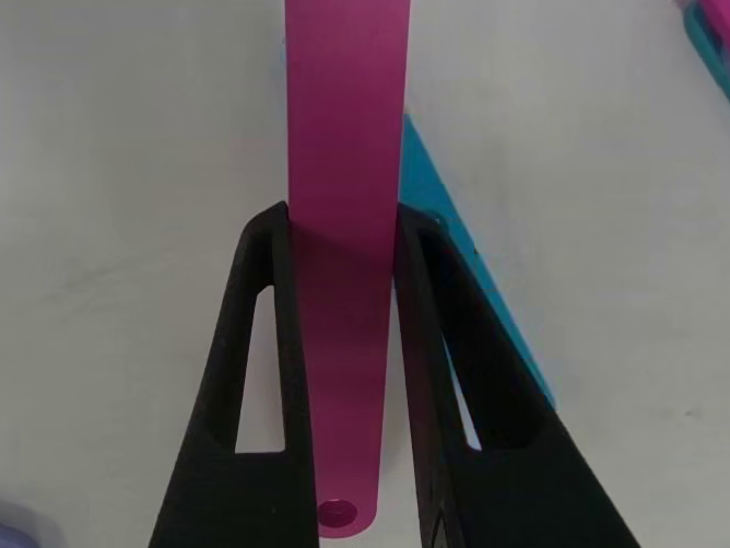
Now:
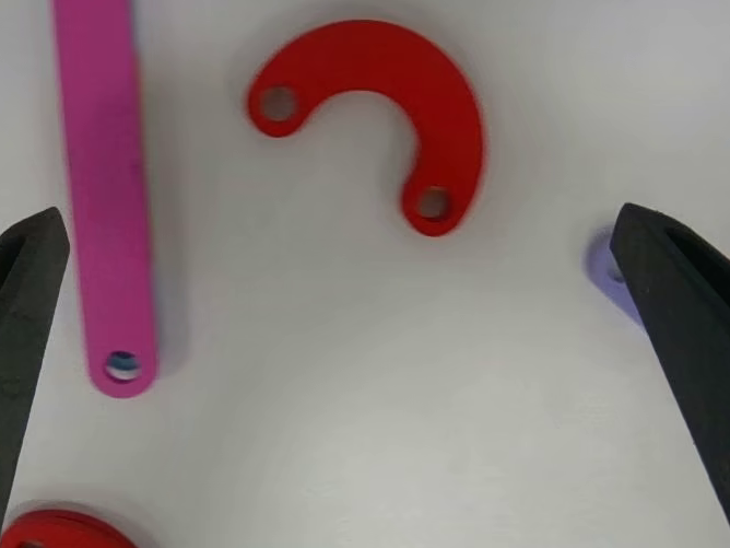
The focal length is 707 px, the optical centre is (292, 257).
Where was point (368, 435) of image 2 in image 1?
out of view
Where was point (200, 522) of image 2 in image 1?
out of view
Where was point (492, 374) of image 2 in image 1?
out of view
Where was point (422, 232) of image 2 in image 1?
out of view
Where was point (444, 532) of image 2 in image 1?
out of view
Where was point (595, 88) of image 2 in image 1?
out of view
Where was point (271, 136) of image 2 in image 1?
out of view
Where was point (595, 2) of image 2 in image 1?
out of view
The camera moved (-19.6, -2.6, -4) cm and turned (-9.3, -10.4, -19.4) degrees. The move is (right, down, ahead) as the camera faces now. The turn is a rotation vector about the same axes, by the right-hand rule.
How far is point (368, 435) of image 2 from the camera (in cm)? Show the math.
Same point in image 1: out of view, so can't triangulate
Depth by eye ≈ 21.0 cm
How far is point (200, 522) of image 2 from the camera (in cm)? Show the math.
Same point in image 1: out of view, so can't triangulate
Depth by eye ≈ 21.3 cm
